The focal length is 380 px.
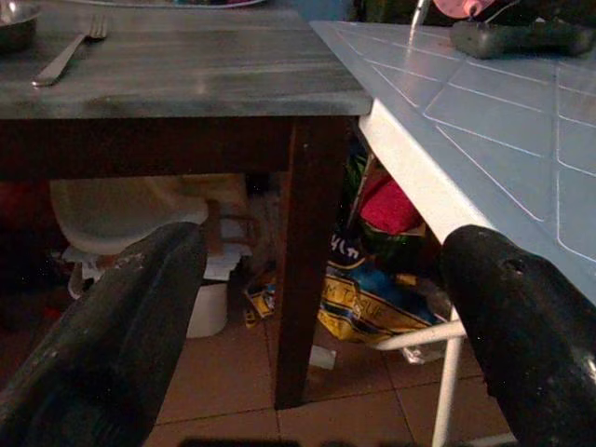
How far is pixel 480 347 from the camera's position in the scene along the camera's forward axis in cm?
8.2

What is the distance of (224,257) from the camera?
32.39 inches

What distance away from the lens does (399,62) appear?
17.91 inches

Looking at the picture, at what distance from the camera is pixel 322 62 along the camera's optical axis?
1.401 feet

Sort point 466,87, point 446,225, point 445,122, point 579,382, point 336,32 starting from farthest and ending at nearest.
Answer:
point 336,32 → point 466,87 → point 445,122 → point 446,225 → point 579,382

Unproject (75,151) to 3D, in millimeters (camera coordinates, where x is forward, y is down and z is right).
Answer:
(339, -65, -202)

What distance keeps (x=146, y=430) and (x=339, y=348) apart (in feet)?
3.003

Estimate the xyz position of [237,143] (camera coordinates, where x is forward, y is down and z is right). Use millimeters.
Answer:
(374, -78, -63)

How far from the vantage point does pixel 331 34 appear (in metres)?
0.553

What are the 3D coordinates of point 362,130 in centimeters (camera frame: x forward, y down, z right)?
(37.7, -9.2, 6.2)

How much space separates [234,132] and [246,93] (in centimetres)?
4.3

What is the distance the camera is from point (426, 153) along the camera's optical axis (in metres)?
0.269

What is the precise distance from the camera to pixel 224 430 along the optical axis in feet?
2.535

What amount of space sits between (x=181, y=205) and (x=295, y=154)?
54.7cm

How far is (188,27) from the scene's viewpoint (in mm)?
495

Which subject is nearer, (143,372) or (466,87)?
(143,372)

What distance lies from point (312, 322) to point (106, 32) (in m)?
0.489

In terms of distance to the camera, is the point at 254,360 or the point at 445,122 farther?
the point at 254,360

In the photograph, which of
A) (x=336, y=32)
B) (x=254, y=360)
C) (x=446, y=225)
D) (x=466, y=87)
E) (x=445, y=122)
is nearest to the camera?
(x=446, y=225)

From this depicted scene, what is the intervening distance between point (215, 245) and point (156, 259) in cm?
78.2

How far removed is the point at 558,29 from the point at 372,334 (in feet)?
2.218

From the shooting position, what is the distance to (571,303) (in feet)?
0.210

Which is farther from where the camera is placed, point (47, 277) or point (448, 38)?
point (47, 277)
